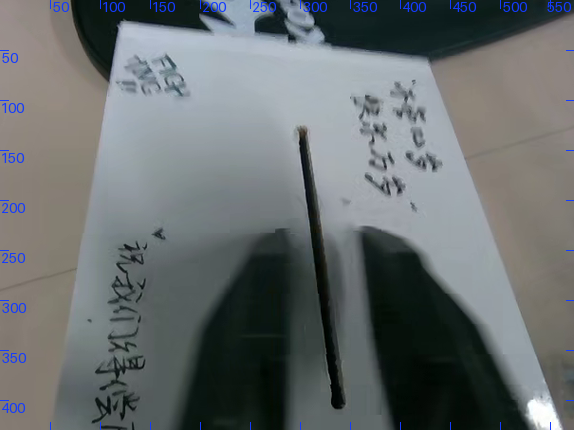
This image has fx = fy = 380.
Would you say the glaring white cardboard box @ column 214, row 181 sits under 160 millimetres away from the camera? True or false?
true
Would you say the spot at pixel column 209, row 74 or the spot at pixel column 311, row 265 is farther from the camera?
the spot at pixel column 209, row 74
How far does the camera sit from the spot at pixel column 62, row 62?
293 millimetres
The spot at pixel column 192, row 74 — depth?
140 millimetres
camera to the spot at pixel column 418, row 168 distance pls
138 millimetres
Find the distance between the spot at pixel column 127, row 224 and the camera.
110 millimetres
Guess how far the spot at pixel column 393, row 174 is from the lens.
134 millimetres
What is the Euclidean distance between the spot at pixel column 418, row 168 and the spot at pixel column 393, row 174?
11 millimetres
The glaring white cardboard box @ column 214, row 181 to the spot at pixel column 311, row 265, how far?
41 millimetres
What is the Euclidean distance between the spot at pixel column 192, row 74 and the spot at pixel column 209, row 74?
6 millimetres
